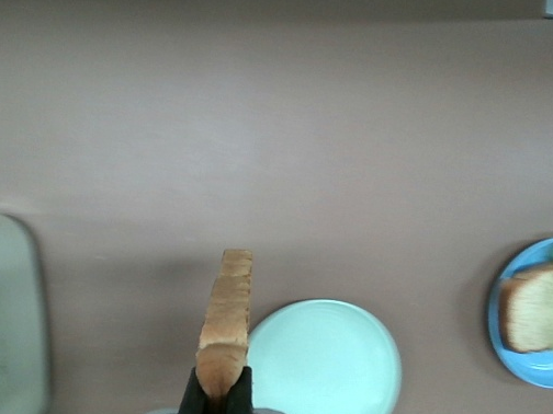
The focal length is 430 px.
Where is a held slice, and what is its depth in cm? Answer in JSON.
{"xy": [227, 319], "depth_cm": 16.9}
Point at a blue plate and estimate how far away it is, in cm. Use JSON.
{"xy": [542, 371], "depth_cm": 55.4}
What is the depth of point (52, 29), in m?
0.472
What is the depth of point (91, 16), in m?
0.475
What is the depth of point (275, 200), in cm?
51.4
